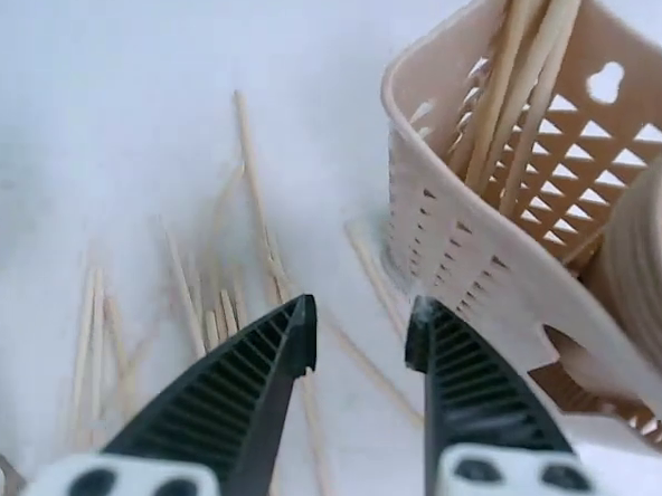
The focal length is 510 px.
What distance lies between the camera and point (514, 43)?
0.170 metres

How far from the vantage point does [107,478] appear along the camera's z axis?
76 mm

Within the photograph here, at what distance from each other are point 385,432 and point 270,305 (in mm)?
93

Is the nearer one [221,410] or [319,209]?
[221,410]

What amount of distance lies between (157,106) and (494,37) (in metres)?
0.261

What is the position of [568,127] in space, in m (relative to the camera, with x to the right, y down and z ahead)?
(0.093, -0.047, 0.198)

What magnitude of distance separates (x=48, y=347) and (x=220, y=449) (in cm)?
25.7

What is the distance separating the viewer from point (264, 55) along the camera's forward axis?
0.373 meters

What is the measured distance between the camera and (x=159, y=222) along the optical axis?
0.322 metres

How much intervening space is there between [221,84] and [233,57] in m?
0.026

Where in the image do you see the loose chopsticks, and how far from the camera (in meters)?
[211,328], 0.287 meters

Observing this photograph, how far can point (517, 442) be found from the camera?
85 mm

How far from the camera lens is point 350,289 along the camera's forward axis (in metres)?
0.292

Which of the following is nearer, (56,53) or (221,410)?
(221,410)

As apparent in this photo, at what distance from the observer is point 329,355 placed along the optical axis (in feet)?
0.912

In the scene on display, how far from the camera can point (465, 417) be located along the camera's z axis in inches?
3.58

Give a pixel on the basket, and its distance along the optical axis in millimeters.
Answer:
(483,238), 151 millimeters

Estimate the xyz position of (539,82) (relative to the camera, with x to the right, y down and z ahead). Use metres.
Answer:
(0.074, -0.059, 0.180)

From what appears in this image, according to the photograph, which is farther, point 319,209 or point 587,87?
point 319,209
